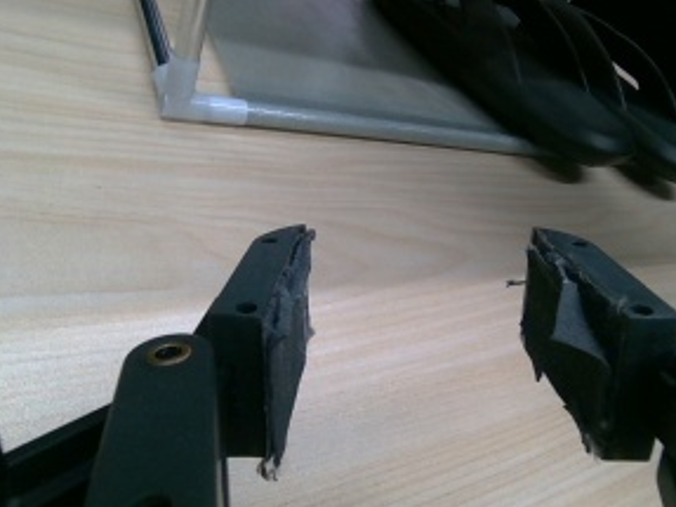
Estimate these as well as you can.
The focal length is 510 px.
- how far between pixel <38, 178> and pixel <107, 227>
Report lengths in meters. Leave out the unit.
= 0.029
- how far between pixel <206, 222> and pixel <446, 333>
Report lengths in meters. Leave out the unit.
= 0.096
- how far between pixel <408, 324> and pixel <328, 31>
Report lengths in meters. Leave out the unit.
= 0.232
- distance from camera to pixel <408, 324>, in meters? Leave out the unit.
= 0.186
- Is the camera closer to pixel <38, 178> than to pixel <328, 31>?
= Yes.
- For this image, determine the depth of pixel <352, 461>. Report lengths in meters. Leave out the unit.
= 0.142
- What distance is pixel <446, 333> from the camera at, in meters? Leave out the unit.
= 0.189
- Depth to pixel <107, 227>, please. Report lengths in meters. Leave out the unit.
= 0.168
